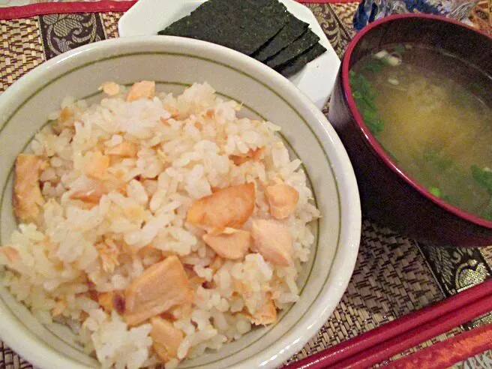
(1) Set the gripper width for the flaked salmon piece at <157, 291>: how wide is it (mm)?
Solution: 15
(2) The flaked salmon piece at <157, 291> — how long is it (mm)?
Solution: 26
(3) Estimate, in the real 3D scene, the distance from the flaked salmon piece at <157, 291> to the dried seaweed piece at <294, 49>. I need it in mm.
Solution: 156
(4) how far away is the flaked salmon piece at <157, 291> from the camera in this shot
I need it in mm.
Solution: 219
